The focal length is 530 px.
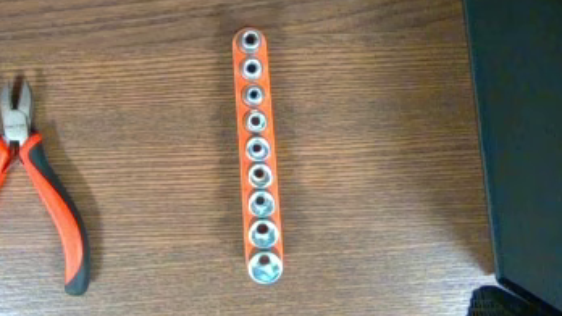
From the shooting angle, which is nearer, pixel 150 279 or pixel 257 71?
pixel 257 71

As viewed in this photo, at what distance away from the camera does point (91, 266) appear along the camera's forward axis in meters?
0.263

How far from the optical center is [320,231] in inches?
10.64

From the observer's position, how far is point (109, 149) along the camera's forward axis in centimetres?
25.7

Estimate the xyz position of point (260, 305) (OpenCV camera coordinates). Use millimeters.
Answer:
(-11, 75, 272)

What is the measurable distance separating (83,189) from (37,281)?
0.054m

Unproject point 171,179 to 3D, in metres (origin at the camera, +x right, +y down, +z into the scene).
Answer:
(-0.055, 0.011, 0.261)

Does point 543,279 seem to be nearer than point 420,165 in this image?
Yes

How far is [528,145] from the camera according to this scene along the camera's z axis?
0.235 meters

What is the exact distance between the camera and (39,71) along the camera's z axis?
25.0 cm

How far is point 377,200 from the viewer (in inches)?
10.67

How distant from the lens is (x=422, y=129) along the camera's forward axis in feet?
0.883

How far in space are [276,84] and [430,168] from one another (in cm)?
8.7

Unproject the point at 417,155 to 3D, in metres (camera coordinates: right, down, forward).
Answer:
(0.067, -0.002, 0.270)

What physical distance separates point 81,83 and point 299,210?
127 millimetres

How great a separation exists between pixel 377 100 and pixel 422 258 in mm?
83

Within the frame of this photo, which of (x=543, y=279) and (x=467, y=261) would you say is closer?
(x=543, y=279)

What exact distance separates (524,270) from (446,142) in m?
0.067

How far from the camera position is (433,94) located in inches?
10.54

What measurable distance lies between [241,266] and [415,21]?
150 mm

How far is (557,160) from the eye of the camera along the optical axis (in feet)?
0.711
